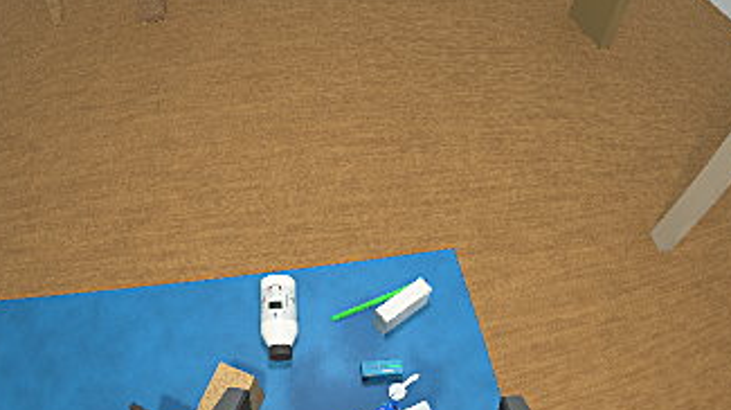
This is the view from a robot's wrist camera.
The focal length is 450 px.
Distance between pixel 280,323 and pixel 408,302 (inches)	6.4 inches
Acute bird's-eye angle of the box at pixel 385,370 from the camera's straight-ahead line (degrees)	80 degrees
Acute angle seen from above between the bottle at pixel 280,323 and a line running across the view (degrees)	83 degrees
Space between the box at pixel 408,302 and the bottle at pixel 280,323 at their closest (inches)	3.9 inches
